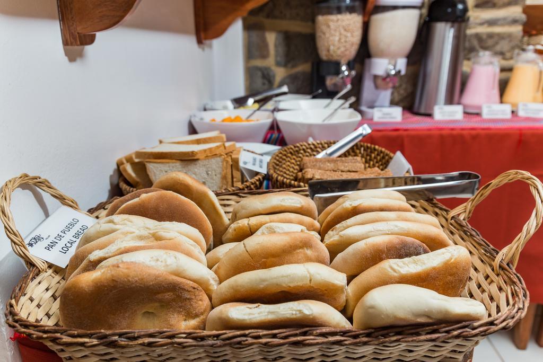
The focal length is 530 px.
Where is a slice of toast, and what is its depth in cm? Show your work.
Pixel: (184, 151)
Opposite edges: (135, 154), (235, 148)
Apparent size = √((235 - 135)² + (154 - 148)²) = 100 px
Actual size ≈ 12.6 cm
Depth = focal length × actual size / apparent size = 530 × 12.6 / 100 = 66.8 cm
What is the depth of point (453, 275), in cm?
44.2
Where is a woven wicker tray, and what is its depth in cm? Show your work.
Pixel: (300, 150)
Opposite edges: (268, 166), (391, 152)
Apparent size = √((391 - 268)² + (166 - 152)²) = 124 px
Actual size ≈ 18.8 cm
Depth = focal length × actual size / apparent size = 530 × 18.8 / 124 = 80.4 cm
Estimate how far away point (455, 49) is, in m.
1.12
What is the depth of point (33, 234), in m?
0.50
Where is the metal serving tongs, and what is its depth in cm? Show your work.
Pixel: (400, 185)
Opposite edges: (309, 190), (480, 181)
Apparent size = √((480 - 309)² + (190 - 181)²) = 171 px
Actual size ≈ 19.6 cm
Depth = focal length × actual size / apparent size = 530 × 19.6 / 171 = 60.7 cm
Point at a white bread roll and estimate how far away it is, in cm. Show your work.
Pixel: (132, 300)
Opposite edges: (61, 298), (209, 302)
Apparent size = √((209 - 61)² + (302 - 298)²) = 148 px
Actual size ≈ 11.7 cm
Depth = focal length × actual size / apparent size = 530 × 11.7 / 148 = 41.9 cm
